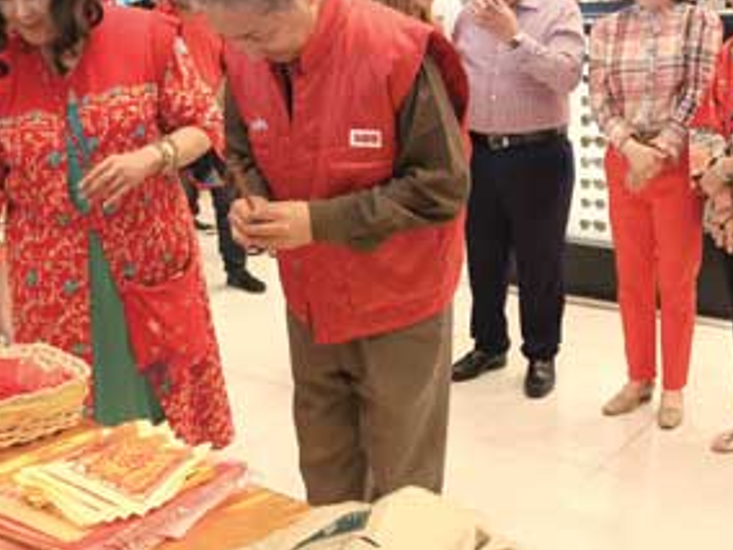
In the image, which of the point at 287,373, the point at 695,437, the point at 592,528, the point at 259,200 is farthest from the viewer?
the point at 287,373

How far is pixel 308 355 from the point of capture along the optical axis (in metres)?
2.20

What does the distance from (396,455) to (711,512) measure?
125 centimetres

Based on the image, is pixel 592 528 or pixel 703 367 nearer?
pixel 592 528

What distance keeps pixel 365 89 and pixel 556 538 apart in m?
1.47

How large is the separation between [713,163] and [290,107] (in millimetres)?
1563

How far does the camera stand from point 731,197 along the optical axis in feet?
10.2

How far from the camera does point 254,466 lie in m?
3.42

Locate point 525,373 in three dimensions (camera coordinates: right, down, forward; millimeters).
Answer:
(551, 341, 4145)

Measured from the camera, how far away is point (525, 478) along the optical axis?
3.29 m

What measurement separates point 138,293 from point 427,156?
0.62 meters

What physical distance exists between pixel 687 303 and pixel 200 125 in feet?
6.10

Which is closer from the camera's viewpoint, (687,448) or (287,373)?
(687,448)

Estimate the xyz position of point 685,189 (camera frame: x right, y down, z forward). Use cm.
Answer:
(90, -24, 337)

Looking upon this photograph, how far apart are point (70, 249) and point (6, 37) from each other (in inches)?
15.8

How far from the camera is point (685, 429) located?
11.8 ft

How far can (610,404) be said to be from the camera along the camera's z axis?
3.76 metres

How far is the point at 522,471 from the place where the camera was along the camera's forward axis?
132 inches

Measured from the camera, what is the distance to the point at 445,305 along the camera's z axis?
2.13 m

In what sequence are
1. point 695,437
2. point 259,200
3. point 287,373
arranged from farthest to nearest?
point 287,373 > point 695,437 > point 259,200

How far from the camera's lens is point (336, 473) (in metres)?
2.29

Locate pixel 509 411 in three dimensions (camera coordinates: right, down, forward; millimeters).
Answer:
(457, 437, 3807)

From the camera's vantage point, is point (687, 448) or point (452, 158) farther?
point (687, 448)
